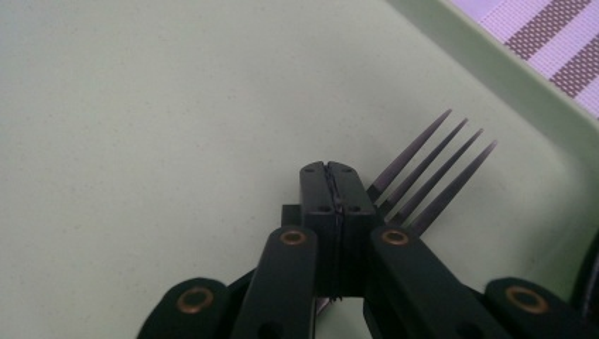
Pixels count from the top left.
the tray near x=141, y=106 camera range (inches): 5.0
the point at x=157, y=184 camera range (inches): 4.7
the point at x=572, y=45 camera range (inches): 5.0
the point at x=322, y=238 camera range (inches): 3.0
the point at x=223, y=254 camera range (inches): 4.4
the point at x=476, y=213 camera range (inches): 4.4
